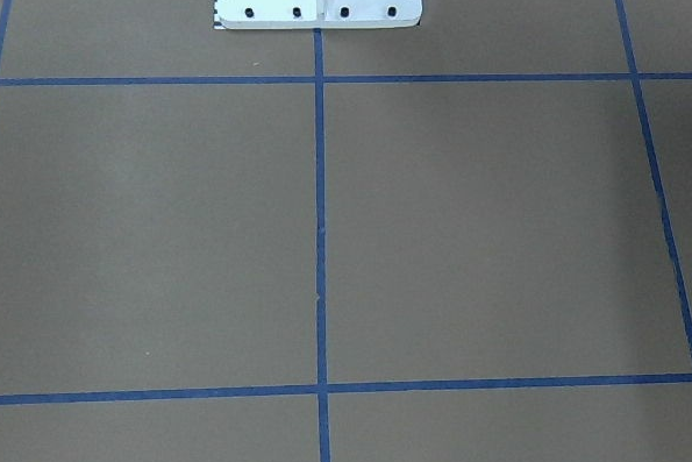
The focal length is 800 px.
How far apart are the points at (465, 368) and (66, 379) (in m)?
0.413
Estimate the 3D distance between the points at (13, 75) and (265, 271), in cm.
40.9
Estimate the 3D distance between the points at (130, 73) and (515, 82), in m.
0.478
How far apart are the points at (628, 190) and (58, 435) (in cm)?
68.9
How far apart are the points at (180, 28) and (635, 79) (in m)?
0.580
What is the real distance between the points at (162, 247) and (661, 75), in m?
0.655
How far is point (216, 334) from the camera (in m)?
0.851
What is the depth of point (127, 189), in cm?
92.2
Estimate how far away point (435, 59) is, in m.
1.017
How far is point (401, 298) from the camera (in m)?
0.878
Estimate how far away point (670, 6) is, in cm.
107.4
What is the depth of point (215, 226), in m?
0.908
